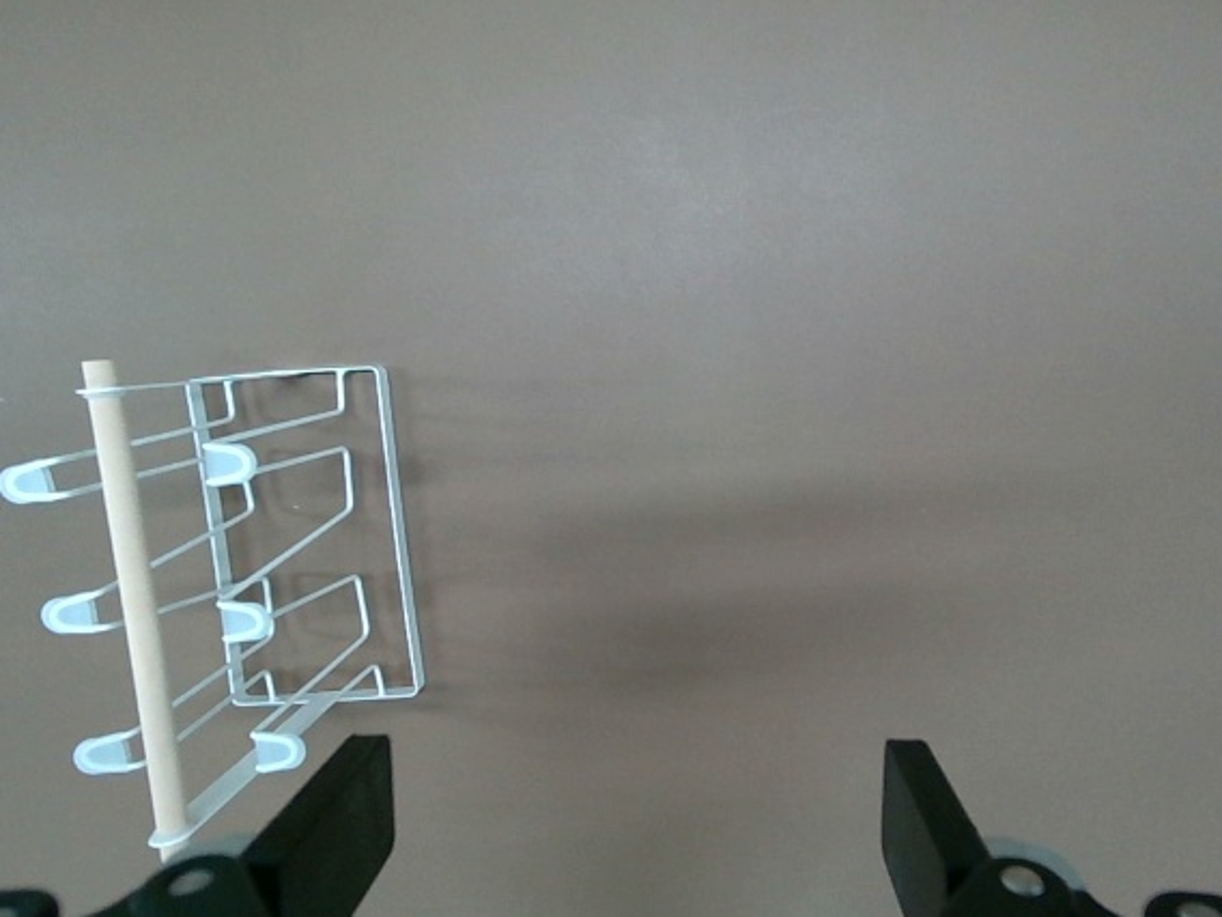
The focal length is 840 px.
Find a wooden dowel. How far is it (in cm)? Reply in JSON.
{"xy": [125, 580], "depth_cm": 39.1}
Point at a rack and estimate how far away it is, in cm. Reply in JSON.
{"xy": [323, 539], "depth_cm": 56.5}
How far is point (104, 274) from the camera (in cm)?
54.7
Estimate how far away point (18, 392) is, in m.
0.56
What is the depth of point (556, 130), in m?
0.52
